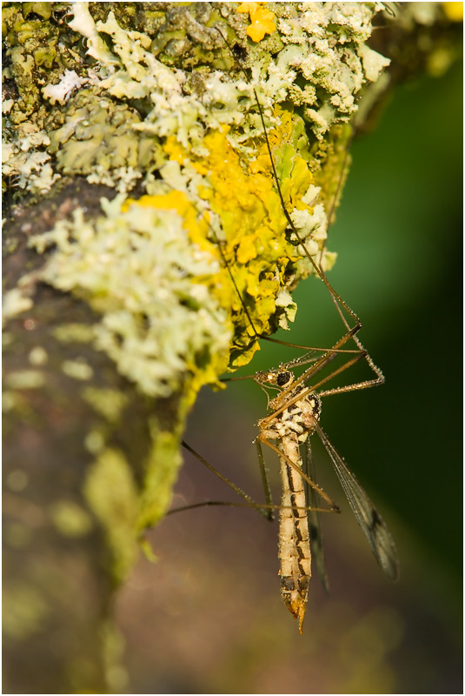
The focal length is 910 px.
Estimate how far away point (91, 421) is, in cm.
4.0
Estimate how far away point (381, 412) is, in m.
0.088
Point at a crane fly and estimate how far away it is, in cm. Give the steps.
Location: (294, 438)
Edges: (224, 38), (302, 621)
Span in the image = √((302 - 224)² + (621 - 38)²) = 588 px
Actual span ≈ 4.5 cm
Depth = focal length · actual span / span in the image = 910 · 4.5 / 588 = 7.0 cm
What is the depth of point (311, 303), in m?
0.083
